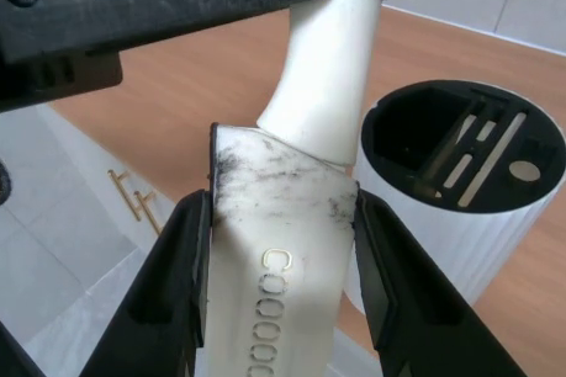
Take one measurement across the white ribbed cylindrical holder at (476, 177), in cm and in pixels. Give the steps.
Physical size ≈ 14.5 cm
Opposite edges: (393, 94), (528, 229)
Size in pixels = √((528 − 393)² + (229 − 94)²) = 191 px
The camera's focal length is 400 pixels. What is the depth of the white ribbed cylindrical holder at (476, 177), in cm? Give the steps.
Depth = focal length × physical size ÷ size in pixels = 400 × 14.5 ÷ 191 = 30.4 cm
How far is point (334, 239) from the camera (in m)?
0.125
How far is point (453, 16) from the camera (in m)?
0.739
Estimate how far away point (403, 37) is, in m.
0.755
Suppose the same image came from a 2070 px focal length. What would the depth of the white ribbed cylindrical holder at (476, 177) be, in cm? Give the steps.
Depth = focal length × physical size ÷ size in pixels = 2070 × 14.5 ÷ 191 = 157.1 cm
